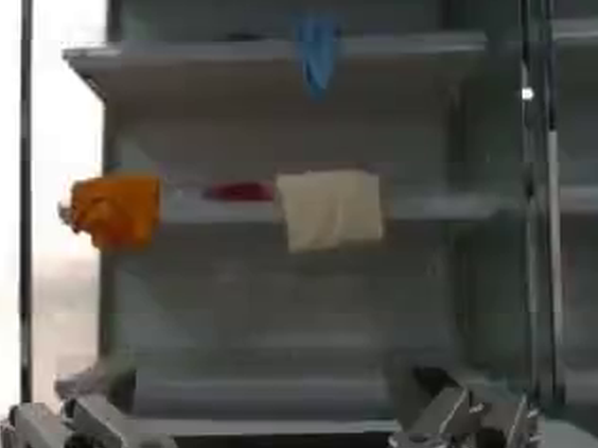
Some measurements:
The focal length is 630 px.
Checking: how far is the surface at x=154, y=104 from the surface at x=555, y=312? A rough figure will do. Write numbers in words.
one hundred seven centimetres
Could you check which is nearer to the camera, the surface at x=385, y=17 or the surface at x=557, y=51?
the surface at x=557, y=51
So how far away from us is the surface at x=536, y=305 in this picture? A rough figure will do. Write numbers in words.
one hundred thirteen centimetres
From the surface at x=385, y=17, how far is the surface at x=70, y=51? A rough figure will do. Write numbers in words.
eighty-two centimetres
